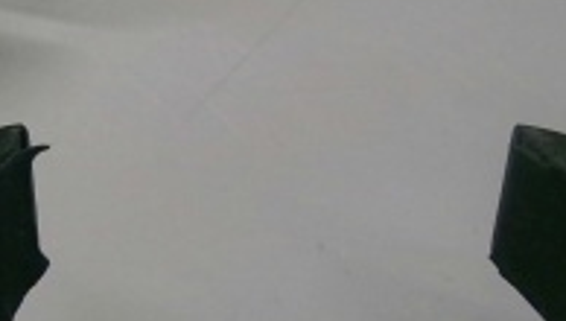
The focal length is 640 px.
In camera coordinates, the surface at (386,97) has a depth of 0.25 m.
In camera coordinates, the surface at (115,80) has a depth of 0.28 m.
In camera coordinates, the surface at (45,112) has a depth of 0.26 m.
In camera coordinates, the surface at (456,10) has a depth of 0.29 m.
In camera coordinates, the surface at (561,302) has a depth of 0.09 m.
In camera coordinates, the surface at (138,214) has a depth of 0.21 m.
